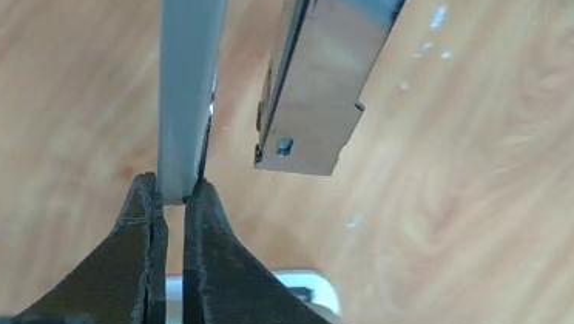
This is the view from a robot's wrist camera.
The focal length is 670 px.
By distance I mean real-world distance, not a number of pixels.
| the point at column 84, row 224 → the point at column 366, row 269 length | 4.2 inches |
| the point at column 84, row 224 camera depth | 9.6 inches |
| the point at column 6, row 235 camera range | 9.6 inches |
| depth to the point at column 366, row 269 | 10.1 inches |
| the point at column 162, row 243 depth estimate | 4.1 inches |
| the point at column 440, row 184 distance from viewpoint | 10.0 inches |
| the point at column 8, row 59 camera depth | 9.2 inches |
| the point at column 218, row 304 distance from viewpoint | 3.2 inches |
